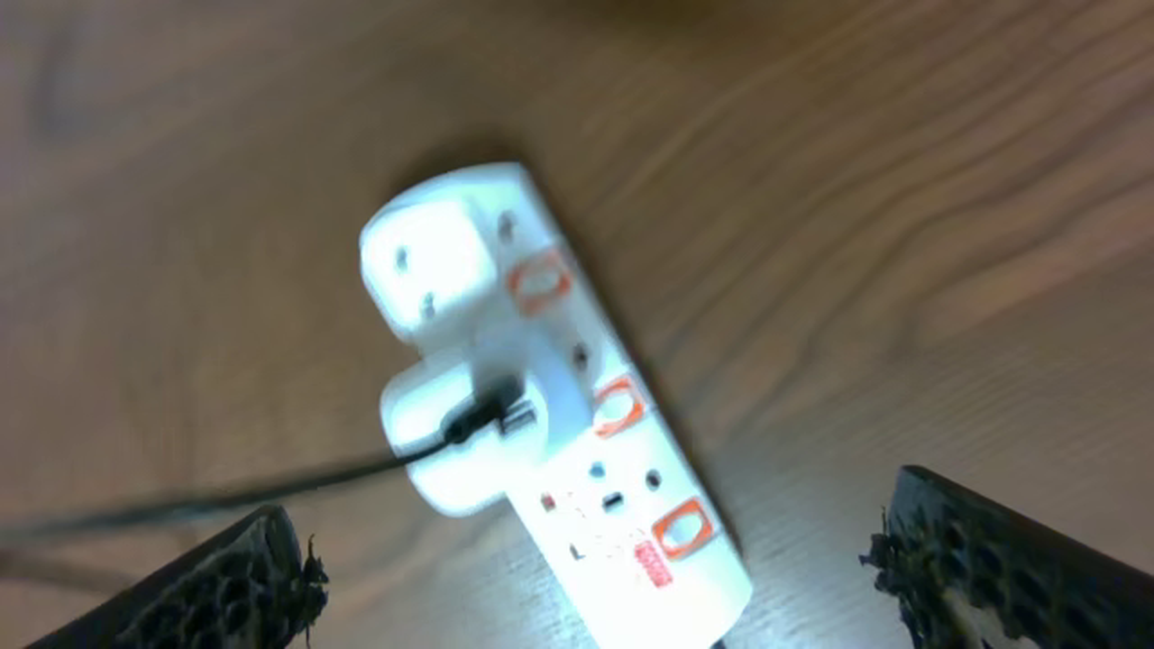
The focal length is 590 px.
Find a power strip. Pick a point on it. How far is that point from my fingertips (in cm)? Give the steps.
Where the fingertips would meet: pixel (570, 536), depth ≈ 9.5 cm
Power strip: pixel (475, 278), depth ≈ 21.1 cm
Forward = object depth - fingertip depth = 21.1 - 9.5 = 11.6 cm
Right of the fingertips ≈ -3.4 cm
Down from the fingertips ≈ -5.0 cm
Distance = √(forward² + right² + down²) = √(11.6² + (-3.4)² + (-5.0)²) = 13.1 cm
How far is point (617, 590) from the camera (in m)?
0.23
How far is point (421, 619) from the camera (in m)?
0.27
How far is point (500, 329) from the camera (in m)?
0.20
